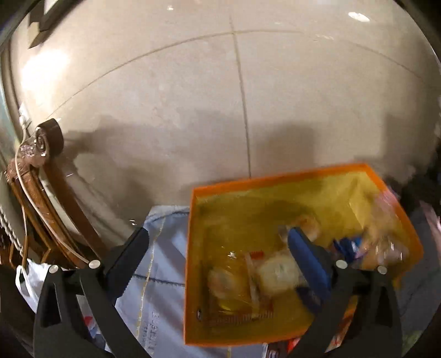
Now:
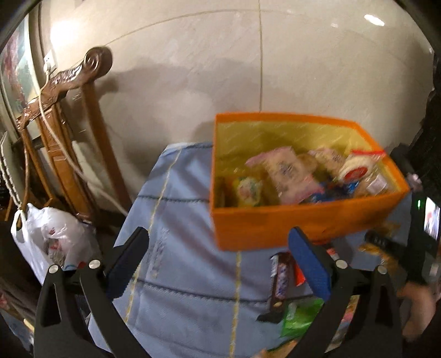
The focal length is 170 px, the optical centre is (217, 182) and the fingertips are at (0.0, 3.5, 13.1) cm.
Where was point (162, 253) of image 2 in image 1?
[156, 335]
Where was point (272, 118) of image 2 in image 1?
[263, 183]
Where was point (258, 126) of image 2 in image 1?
[247, 194]
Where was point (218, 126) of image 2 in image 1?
[196, 203]
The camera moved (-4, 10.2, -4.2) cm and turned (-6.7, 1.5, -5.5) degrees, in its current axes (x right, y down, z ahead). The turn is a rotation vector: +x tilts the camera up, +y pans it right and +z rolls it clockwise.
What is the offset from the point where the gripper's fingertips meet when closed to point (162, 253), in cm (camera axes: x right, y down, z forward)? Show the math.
Match in image 1: (156, 335)
Lens distortion: too large to triangulate
Depth ~ 23.9 cm
Right of the camera ~ -8.6 cm
Down from the camera ~ 11.0 cm
From the fingertips = (right, down, depth) - fingertips = (-8.6, 11.0, 23.9) - (0.0, 3.5, 13.1) = (-8.6, 7.5, 10.8) cm
Would the fingertips close on that exact spot? no
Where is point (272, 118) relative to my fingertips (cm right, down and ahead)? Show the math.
Match in image 1: (263, 183)
Lens distortion: too large to triangulate
Depth ~ 29.6 cm
Right of the camera ~ 10.5 cm
Down from the camera ~ -12.3 cm
From the fingertips = (right, down, depth) - fingertips = (10.5, -12.3, 29.6) - (0.0, 3.5, 13.1) = (10.5, -15.8, 16.5) cm
Would the fingertips close on that exact spot? no
